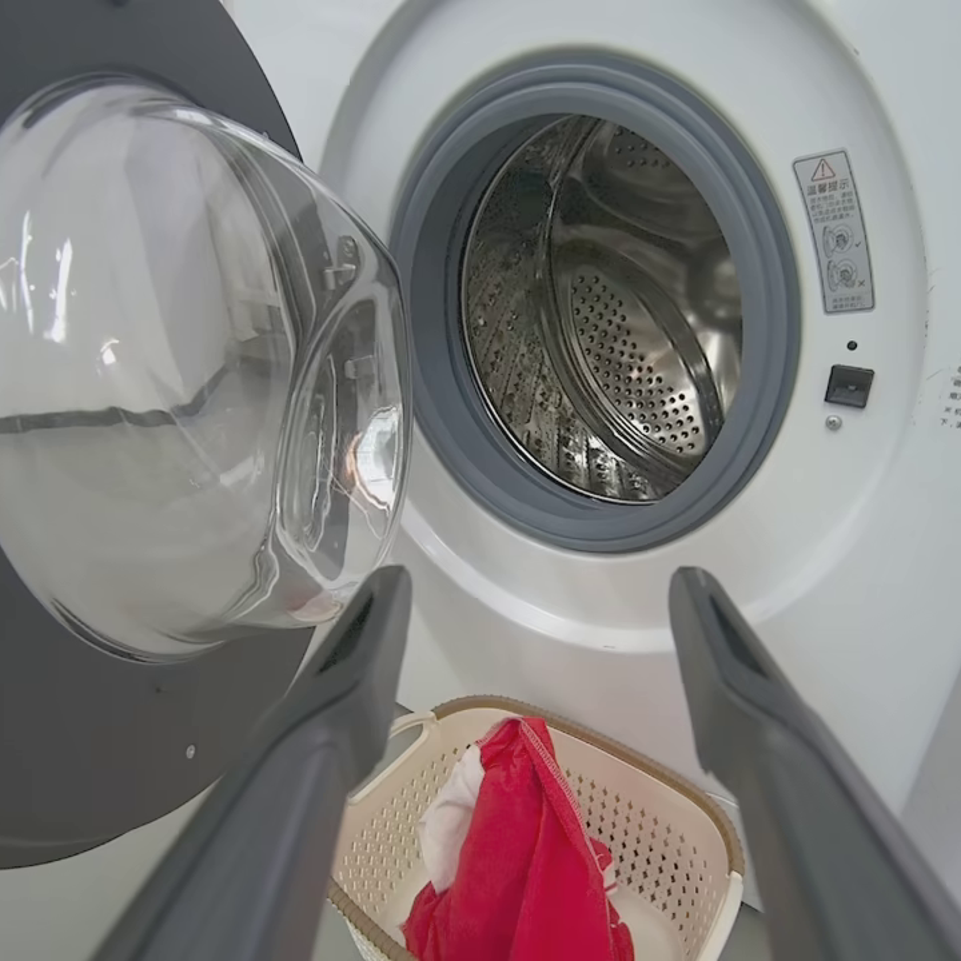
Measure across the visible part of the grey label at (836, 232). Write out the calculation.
Physical span ≈ 8.1 cm
Opposite edges: (820, 155), (854, 312)
Span in the image = √((854 − 820)² + (312 − 155)²) = 161 px
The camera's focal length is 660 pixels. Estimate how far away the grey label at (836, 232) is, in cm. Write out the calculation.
Depth = focal length × physical span ÷ span in the image = 660 × 8.1 ÷ 161 = 33.2 cm
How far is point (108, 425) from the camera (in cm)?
26.4
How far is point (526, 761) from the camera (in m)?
0.469
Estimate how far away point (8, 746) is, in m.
0.247
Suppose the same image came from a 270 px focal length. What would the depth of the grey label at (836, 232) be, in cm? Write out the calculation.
Depth = focal length × physical span ÷ span in the image = 270 × 8.1 ÷ 161 = 13.6 cm
